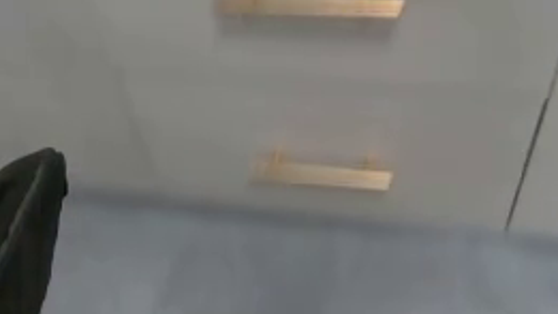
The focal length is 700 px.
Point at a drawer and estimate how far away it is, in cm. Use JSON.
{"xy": [441, 135], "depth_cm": 69.2}
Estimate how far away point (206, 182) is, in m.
0.826
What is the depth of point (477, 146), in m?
0.699
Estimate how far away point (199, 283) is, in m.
0.889
